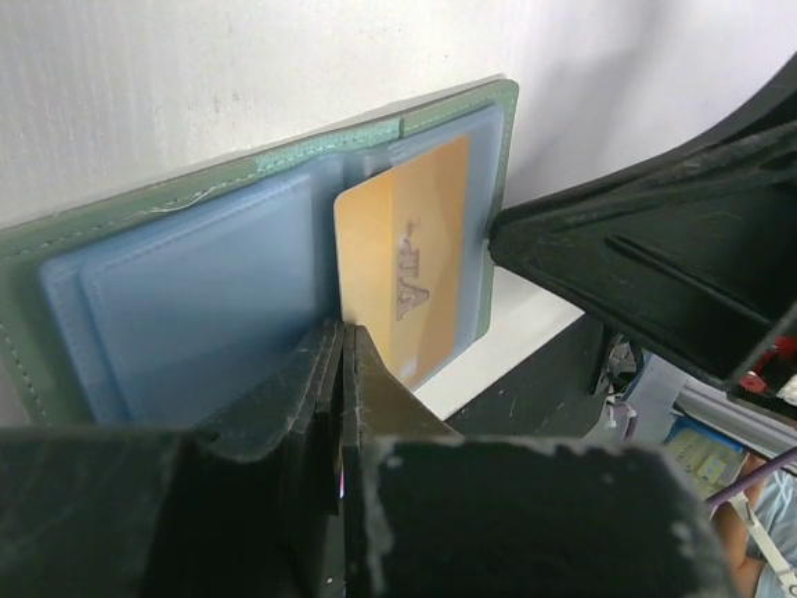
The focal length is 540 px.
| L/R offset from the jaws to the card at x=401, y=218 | Right 16 mm |
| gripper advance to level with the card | 27 mm |
